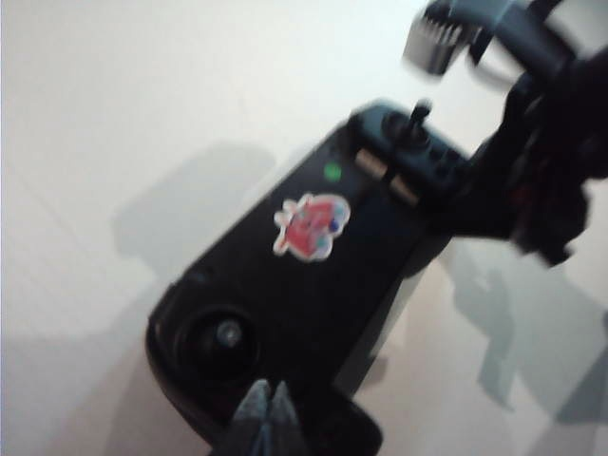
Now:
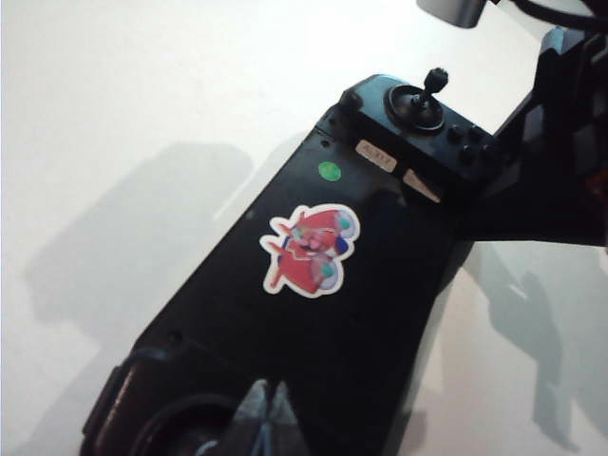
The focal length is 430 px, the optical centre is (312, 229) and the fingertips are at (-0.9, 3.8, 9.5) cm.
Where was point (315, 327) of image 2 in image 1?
[306, 281]
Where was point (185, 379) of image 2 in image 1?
[215, 296]
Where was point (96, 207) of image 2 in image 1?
[158, 183]
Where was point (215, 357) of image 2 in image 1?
[235, 288]
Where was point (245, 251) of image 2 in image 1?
[262, 221]
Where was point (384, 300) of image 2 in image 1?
[360, 269]
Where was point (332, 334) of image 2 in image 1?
[317, 287]
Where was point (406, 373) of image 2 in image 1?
[367, 319]
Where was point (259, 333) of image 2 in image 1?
[266, 279]
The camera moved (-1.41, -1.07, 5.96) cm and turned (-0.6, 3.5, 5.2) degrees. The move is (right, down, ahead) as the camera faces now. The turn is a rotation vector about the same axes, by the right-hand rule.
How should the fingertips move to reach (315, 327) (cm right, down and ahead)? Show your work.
Match in image 1: (306, 281)
Lens distortion: small
With the camera's turn undone = (306, 281) rotated by (0.6, -3.5, -5.2) degrees = (284, 278)
Disparity in y = 278 - 327 = -49 px
Pixels from centre = 278 - 229 = 49 px
Depth = (focal length * move down - pixels from centre * move ahead) / disparity = (430 * (-1.07) - 49 * 5.96) / (-49) = (-460.1 - 292.04) / (-49) = -752.14 / (-49) = 15.3 cm
Right of the camera = (x - centre x) * depth / focal length = (315 - 312) * 15.3 / 430 = 0.1 cm
Down from the camera = (y - centre y) * depth / focal length = (327 - 229) * 15.3 / 430 = 3.5 cm
From the fingertips = (right, down, depth) - fingertips = (0.1, 3.5, 15.3) - (-0.9, 3.8, 9.5) = (1.0, -0.3, 5.8) cm
Between the fingers? no
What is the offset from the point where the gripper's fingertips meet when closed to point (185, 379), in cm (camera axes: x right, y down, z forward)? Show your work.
Match in image 1: (215, 296)
Lens distortion: small
With the camera's turn undone = (215, 296) rotated by (0.6, -3.5, -5.2) degrees = (194, 302)
Disparity in y = 302 - 379 = -77 px
Pixels from centre = 302 - 229 = 73 px
Depth = (focal length * move down - pixels from centre * move ahead) / disparity = (430 * (-1.07) - 73 * 5.96) / (-77) = (-460.1 - 435.08) / (-77) = -895.18 / (-77) = 11.6 cm
Right of the camera = (x - centre x) * depth / focal length = (185 - 312) * 11.6 / 430 = -3.4 cm
Down from the camera = (y - centre y) * depth / focal length = (379 - 229) * 11.6 / 430 = 4.0 cm
From the fingertips = (right, down, depth) - fingertips = (-3.4, 4.0, 11.6) - (-0.9, 3.8, 9.5) = (-2.5, 0.2, 2.1) cm
Between the fingers? no
